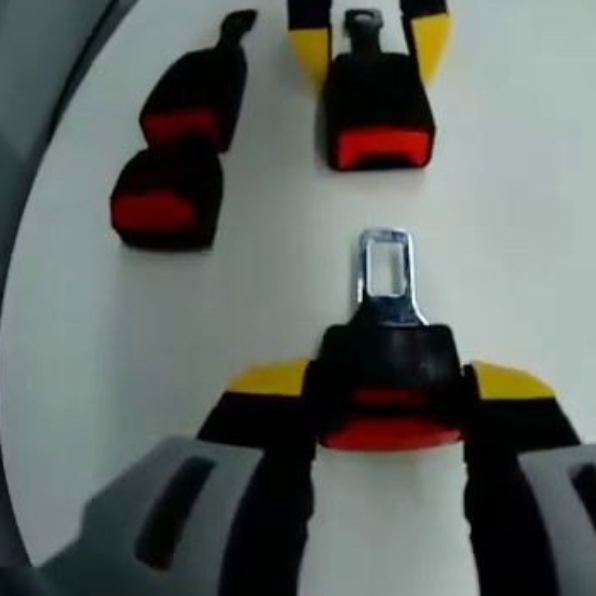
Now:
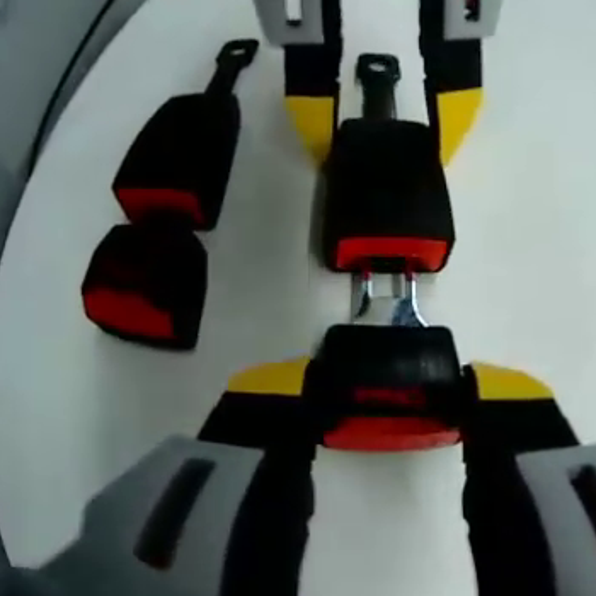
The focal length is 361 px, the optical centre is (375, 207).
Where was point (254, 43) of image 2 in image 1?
[252, 12]
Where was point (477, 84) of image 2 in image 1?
[443, 10]
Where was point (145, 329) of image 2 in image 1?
[168, 226]
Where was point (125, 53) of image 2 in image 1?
[133, 31]
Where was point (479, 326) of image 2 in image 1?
[471, 216]
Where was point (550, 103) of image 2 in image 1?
[524, 44]
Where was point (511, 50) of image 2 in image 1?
[486, 4]
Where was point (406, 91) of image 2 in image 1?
[387, 33]
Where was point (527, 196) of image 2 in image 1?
[505, 114]
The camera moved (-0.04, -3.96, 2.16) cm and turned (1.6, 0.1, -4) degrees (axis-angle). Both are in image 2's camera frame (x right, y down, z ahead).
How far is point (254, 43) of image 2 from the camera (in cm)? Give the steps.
In image 1: (252, 12)
Lens distortion: too large to triangulate
Depth ≈ 23.0 cm
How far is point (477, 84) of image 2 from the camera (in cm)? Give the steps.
In image 1: (443, 10)
Lens distortion: too large to triangulate
Depth ≈ 13.9 cm
